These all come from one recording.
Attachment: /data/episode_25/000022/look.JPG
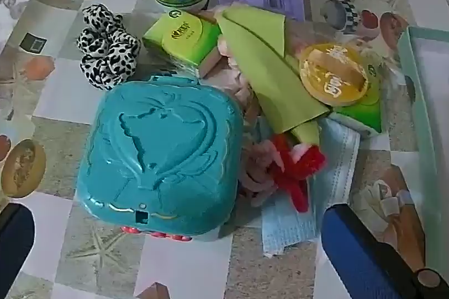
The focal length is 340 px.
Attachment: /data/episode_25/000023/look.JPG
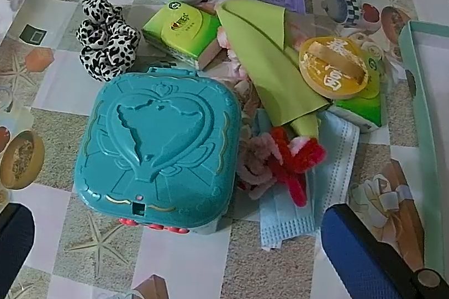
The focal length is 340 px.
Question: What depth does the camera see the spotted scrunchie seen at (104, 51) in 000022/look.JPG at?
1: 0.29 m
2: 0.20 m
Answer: 1

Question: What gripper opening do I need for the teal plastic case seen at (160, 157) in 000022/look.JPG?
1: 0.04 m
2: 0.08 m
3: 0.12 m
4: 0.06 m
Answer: 2

